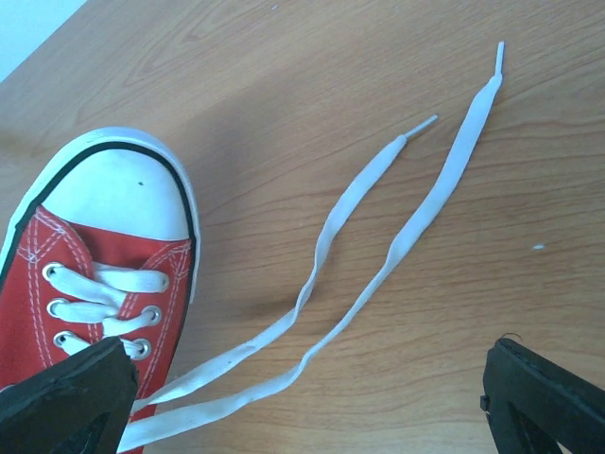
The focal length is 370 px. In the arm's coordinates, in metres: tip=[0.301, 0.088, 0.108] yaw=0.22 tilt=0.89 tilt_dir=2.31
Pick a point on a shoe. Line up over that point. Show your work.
Shoe: at (99, 255)
Where the gripper would land: (418, 349)
Gap right in the picture ~ -0.115 m
Gap up in the picture ~ 0.040 m
Picture right, in the arm's axes = (cos(yaw), sin(yaw)) = (cos(0.22), sin(0.22)) = (0.976, 0.218)
Picture up, in the arm's axes = (-sin(yaw), cos(yaw)) = (-0.218, 0.976)
Move = gap right * picture right + gap up * picture up = -0.115 * (0.976, 0.218) + 0.040 * (-0.218, 0.976) = (-0.121, 0.014) m
Target = tip + move = (0.301, 0.088) + (-0.121, 0.014) = (0.180, 0.102) m
Length of the move = sqrt((-0.121)**2 + 0.014**2) = 0.122 m
Lined up to begin with (within 0.02 m)? 0.122 >= 0.02, so no
